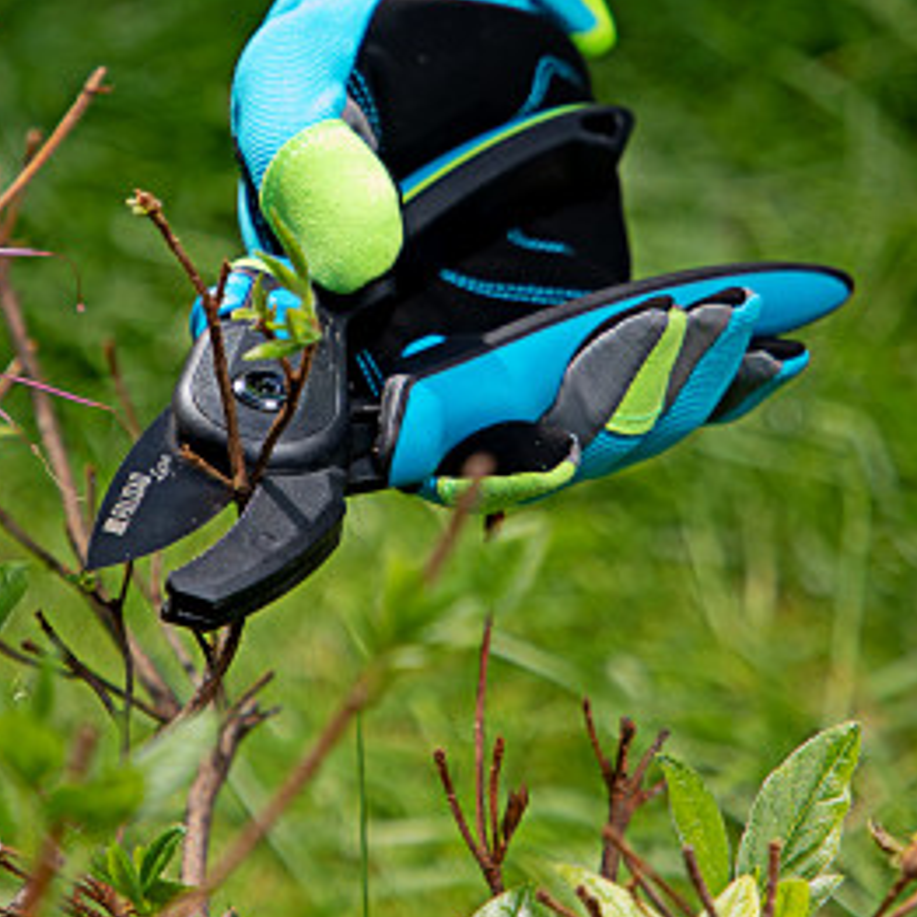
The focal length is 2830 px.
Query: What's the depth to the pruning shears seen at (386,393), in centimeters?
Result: 73.0 centimeters
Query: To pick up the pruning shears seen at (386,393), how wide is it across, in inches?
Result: 2.1 inches
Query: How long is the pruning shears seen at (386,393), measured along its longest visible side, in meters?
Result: 0.202 meters
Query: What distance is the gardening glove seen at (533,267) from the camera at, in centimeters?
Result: 81.3 centimeters
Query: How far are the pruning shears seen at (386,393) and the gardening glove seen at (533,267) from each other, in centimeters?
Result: 10.0 centimeters
